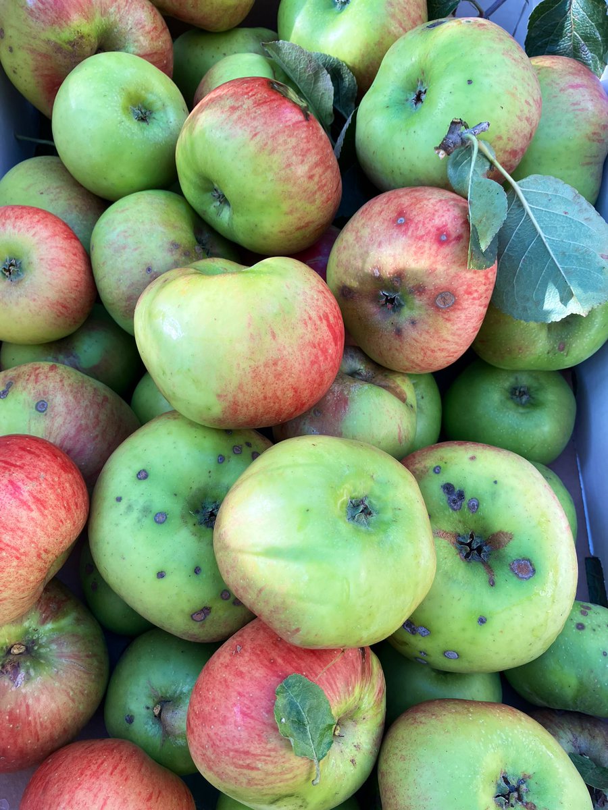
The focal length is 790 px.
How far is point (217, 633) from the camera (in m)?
0.328
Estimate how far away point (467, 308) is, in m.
0.338
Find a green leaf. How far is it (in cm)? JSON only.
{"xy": [305, 718], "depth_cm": 27.1}
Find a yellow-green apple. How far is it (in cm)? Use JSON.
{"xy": [490, 560], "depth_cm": 31.6}
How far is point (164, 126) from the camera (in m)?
0.400
